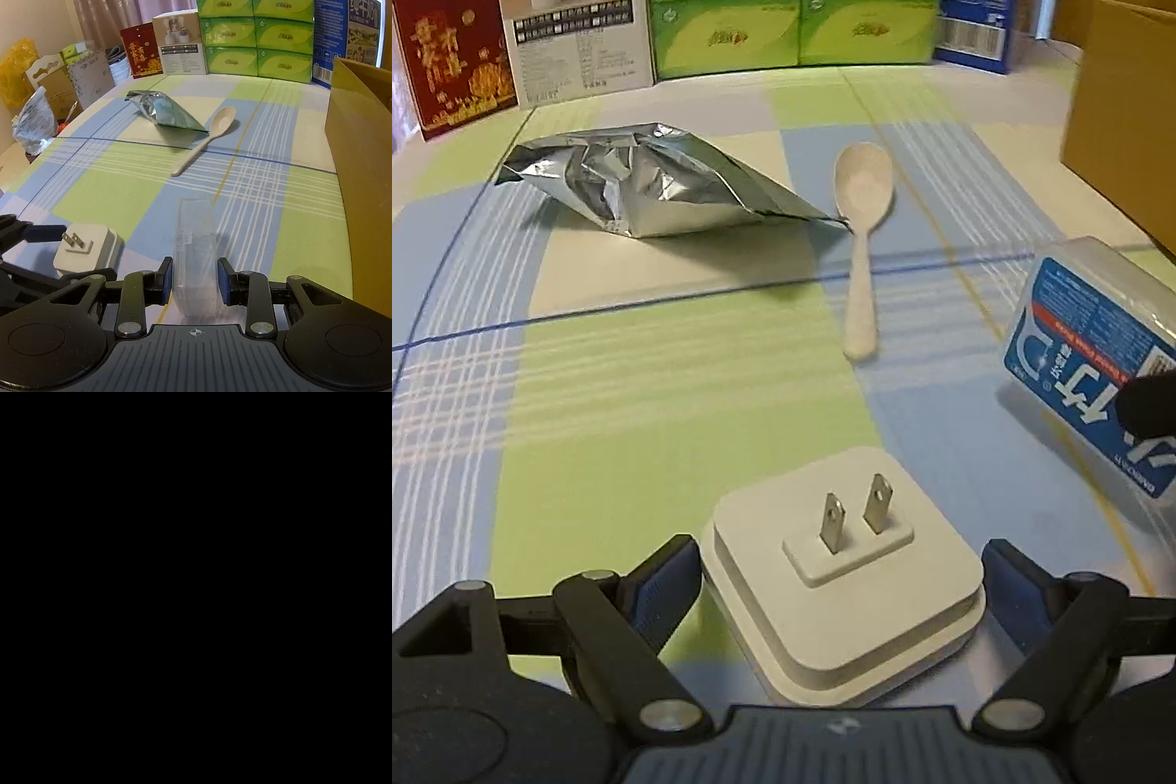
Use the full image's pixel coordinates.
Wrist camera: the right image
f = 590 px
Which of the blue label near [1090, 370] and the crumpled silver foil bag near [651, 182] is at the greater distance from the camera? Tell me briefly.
The crumpled silver foil bag.
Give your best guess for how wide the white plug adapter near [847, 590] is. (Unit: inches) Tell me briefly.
Around 2.3 inches across.
